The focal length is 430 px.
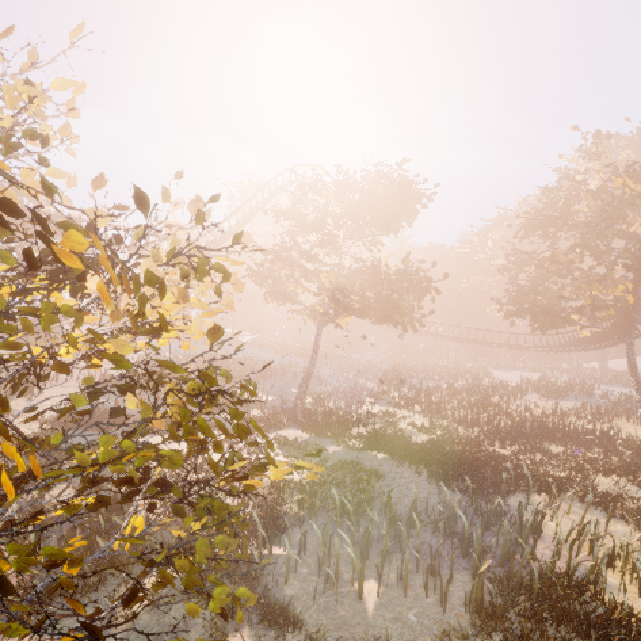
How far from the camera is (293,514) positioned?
12590 millimetres

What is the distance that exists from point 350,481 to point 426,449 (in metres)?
5.74

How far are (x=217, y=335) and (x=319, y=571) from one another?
25.7ft

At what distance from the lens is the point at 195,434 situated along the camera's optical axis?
3.03 m

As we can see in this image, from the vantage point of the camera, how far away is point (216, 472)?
2950 mm

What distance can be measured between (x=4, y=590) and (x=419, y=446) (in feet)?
63.1

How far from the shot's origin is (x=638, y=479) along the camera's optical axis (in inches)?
653

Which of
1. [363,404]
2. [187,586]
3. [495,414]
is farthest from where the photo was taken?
[363,404]

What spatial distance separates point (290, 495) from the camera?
12.9 metres

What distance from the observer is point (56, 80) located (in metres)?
4.28

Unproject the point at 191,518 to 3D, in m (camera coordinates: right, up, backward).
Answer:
(-0.85, -1.32, -2.95)

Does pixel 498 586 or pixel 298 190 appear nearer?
pixel 498 586

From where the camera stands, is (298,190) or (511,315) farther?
(511,315)

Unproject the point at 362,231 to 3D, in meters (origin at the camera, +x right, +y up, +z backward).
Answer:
(2.55, 5.30, -25.49)

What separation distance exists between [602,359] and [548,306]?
53.0 m

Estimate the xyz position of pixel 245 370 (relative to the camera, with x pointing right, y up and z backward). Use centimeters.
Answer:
(-593, -404, -3543)

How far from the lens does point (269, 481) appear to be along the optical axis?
15220 mm

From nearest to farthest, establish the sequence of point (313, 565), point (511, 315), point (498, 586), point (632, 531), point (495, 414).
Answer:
point (498, 586) → point (313, 565) → point (632, 531) → point (495, 414) → point (511, 315)

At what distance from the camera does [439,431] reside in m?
24.8

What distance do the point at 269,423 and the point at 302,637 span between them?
15317mm

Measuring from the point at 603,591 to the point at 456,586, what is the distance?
3209mm

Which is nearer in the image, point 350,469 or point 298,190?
point 350,469

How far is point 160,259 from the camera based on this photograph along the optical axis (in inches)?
139
